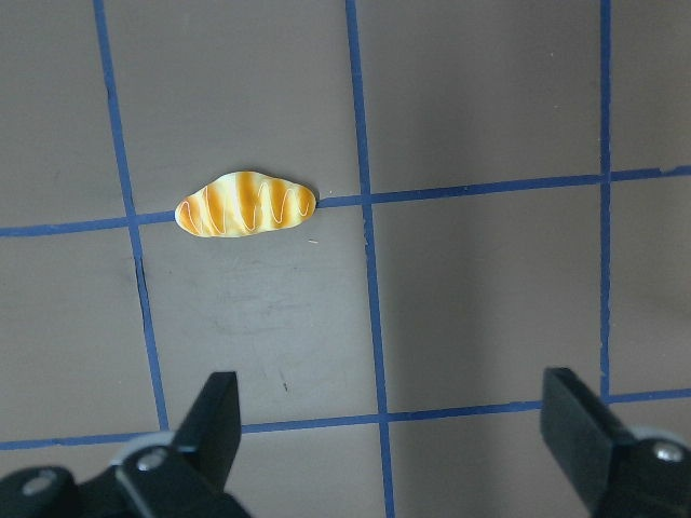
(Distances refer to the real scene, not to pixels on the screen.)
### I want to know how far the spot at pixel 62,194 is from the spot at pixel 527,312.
about 49.4 centimetres

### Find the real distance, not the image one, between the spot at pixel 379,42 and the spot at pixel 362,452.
about 43.0 centimetres

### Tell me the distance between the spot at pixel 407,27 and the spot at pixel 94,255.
about 38.9 centimetres

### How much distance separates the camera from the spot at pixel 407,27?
about 48.3 centimetres

